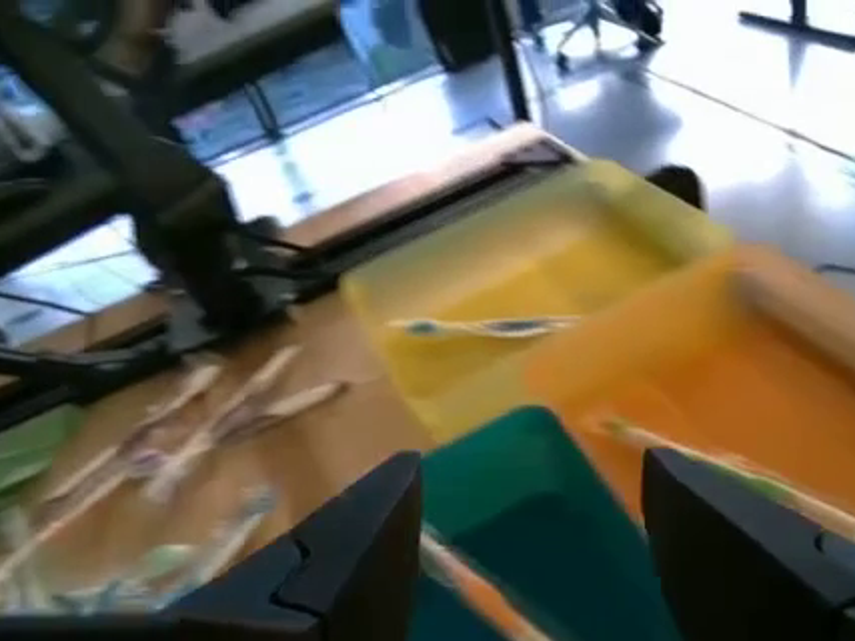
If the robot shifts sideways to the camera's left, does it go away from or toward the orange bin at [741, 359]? Away from
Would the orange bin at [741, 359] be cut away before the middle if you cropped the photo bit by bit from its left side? No
